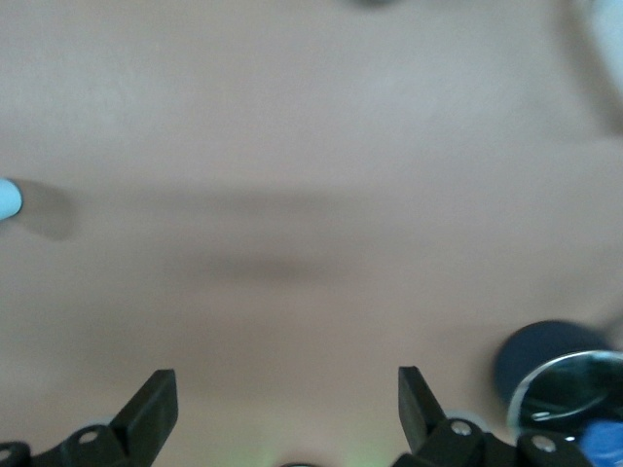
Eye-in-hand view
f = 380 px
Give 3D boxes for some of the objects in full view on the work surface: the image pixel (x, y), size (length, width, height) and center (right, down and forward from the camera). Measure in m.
1. dark blue round object: [536, 344]; [0.140, 0.051, 0.071]; [0.289, 0.154, 0.478] m

